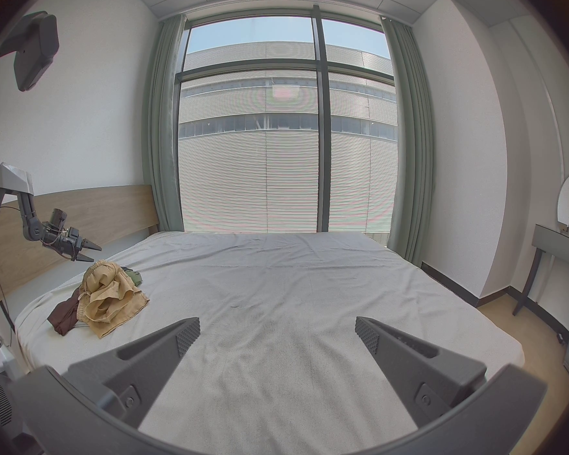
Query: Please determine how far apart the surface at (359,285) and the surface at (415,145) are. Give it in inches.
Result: The distance is about 59.3 in.
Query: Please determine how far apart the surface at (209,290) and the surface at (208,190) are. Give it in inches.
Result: The distance is about 46.2 in.
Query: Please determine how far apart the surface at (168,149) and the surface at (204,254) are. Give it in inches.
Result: The distance is about 42.8 in.
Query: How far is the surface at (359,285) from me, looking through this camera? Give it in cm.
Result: 64.2 cm.
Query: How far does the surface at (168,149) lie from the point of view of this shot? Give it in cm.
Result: Somewhere near 124.4 cm.
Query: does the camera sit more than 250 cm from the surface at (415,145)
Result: No
